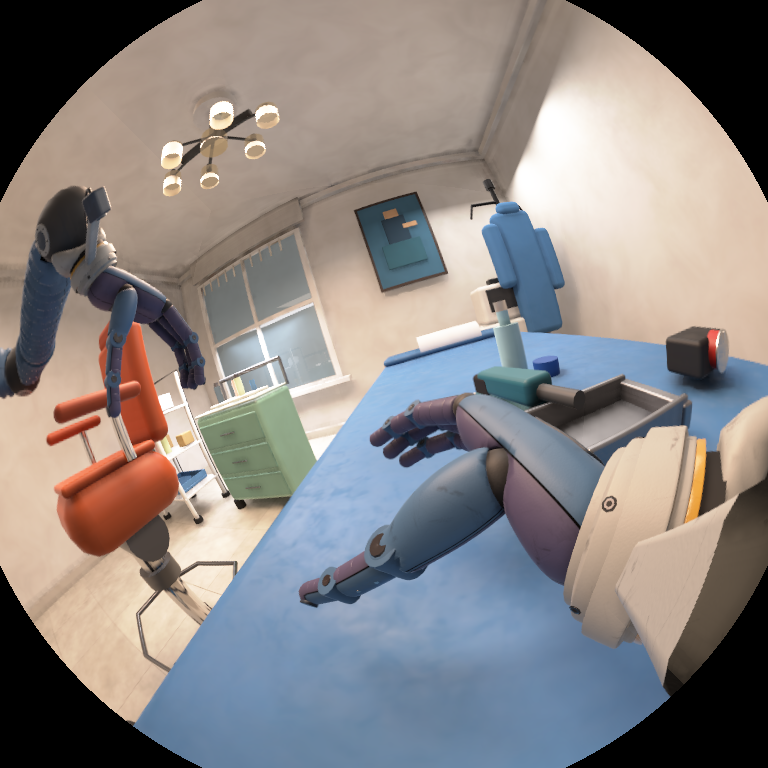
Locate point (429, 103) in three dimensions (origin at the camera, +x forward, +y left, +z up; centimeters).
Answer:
(129.6, -41.8, 257.9)

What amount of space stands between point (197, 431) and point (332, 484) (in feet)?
7.257

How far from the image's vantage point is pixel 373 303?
277.1 centimetres

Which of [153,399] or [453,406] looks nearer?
[453,406]

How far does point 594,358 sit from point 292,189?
128.04 inches

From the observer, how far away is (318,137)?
1.538m

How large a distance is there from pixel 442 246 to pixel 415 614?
3.027m

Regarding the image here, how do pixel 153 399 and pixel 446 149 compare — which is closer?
pixel 153 399

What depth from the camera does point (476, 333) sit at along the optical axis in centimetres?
163.4

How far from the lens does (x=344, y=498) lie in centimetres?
33.9

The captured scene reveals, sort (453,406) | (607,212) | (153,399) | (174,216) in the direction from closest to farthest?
(453,406), (153,399), (607,212), (174,216)

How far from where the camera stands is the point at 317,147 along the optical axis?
5.514ft

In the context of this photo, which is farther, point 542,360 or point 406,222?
point 406,222

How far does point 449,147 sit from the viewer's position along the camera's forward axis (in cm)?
206.1

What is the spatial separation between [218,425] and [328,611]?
5.908 feet

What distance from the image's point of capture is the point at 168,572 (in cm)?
42.3

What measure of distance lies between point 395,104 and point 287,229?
1988 mm

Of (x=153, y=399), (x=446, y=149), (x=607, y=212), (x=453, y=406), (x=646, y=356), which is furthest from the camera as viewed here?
(x=446, y=149)

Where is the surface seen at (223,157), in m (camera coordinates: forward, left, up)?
(1.296, 1.417, 2.000)

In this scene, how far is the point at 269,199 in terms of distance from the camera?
2.273 m

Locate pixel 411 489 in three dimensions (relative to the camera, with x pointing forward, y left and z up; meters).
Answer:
(0.316, -0.036, -0.139)

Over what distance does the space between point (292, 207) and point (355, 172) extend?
87.7 centimetres

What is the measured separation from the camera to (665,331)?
878mm
